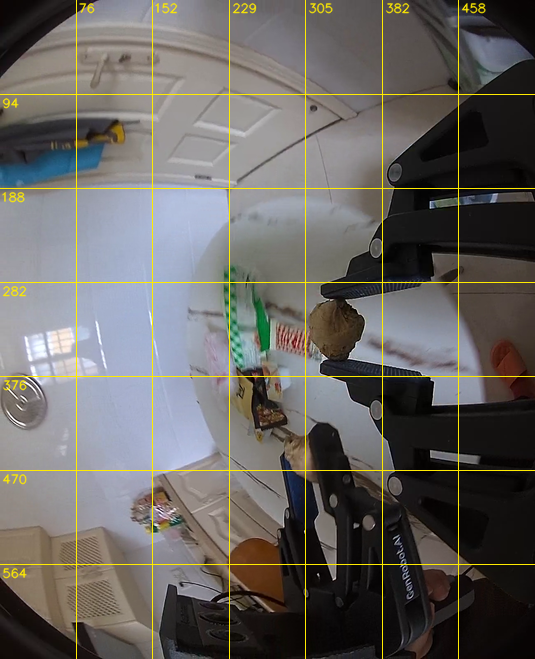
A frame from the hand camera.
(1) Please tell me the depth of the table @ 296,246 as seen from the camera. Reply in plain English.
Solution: It's 24.6 centimeters away.
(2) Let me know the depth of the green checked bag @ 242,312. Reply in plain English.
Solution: About 29.6 centimeters from the camera.
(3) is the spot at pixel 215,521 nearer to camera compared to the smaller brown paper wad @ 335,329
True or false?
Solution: false
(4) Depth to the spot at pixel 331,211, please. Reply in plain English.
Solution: That's 20.4 centimeters.
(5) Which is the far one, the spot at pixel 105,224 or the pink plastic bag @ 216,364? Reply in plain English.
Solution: The spot at pixel 105,224.
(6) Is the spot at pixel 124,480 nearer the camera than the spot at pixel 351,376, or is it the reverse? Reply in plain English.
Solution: It looks like the spot at pixel 351,376 is nearer.
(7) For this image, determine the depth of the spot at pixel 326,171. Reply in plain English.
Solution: Close to 89.1 centimeters.
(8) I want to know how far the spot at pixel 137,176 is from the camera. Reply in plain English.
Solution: Maybe 101.4 centimeters.
